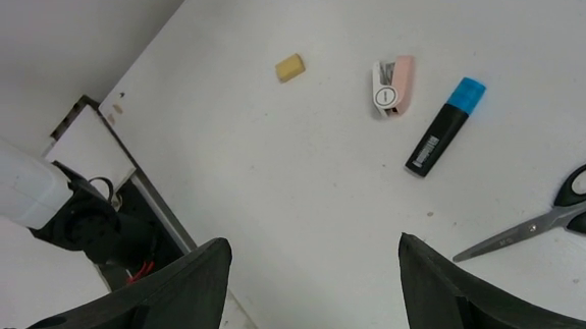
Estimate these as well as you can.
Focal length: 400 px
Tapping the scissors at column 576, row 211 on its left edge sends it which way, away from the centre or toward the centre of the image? away from the centre
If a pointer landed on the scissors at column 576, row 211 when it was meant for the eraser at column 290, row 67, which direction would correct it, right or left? left
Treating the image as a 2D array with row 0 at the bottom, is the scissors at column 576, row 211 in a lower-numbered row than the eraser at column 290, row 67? yes
